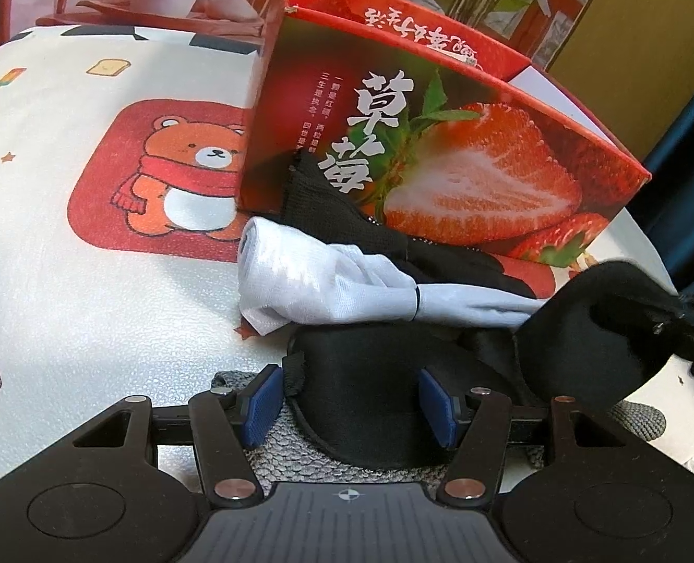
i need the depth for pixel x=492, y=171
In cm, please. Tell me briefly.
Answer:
Pixel x=492, y=171 appears at a camera distance of 22.2 cm.
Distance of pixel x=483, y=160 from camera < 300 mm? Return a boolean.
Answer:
true
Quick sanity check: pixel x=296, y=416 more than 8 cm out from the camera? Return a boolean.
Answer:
true
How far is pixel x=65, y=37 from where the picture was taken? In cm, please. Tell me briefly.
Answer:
Pixel x=65, y=37 is at a depth of 31.3 cm.
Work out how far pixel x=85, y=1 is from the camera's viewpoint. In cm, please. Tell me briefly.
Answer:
The camera is separated from pixel x=85, y=1 by 40.3 cm.
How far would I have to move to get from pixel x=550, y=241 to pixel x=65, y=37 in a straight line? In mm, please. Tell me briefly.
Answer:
Pixel x=550, y=241 and pixel x=65, y=37 sit about 577 mm from each other.
